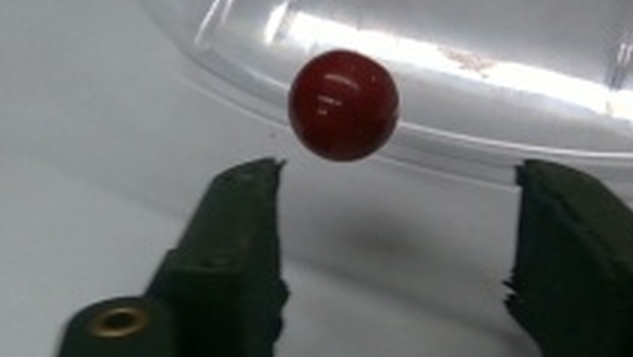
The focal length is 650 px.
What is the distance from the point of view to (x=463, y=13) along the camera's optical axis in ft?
0.486

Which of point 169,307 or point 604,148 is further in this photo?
point 604,148

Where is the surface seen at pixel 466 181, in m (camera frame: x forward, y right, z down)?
(0.126, 0.029, 0.001)

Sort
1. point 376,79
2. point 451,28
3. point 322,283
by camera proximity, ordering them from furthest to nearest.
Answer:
point 451,28
point 322,283
point 376,79

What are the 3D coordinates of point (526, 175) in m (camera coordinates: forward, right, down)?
(0.088, 0.029, 0.000)

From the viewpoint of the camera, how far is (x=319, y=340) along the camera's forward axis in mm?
116

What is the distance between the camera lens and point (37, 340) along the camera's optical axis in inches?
5.12

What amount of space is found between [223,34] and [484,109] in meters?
0.068

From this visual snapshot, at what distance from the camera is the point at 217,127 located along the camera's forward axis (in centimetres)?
14.8

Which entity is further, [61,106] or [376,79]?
[61,106]

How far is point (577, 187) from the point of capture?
8.2cm

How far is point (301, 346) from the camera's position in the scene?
0.117m

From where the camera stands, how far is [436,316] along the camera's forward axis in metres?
0.114

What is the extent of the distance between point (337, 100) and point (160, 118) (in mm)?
69

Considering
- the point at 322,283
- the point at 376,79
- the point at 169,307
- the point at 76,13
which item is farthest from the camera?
the point at 76,13

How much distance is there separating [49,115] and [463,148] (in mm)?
100

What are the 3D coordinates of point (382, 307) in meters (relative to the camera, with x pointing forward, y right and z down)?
(0.117, 0.012, 0.023)

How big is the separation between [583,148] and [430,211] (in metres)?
0.032

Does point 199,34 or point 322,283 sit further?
point 199,34

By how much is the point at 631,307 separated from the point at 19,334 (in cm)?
11.4

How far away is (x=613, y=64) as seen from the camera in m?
0.132

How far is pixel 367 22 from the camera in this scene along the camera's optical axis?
153mm

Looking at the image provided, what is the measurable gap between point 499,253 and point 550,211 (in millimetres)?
39
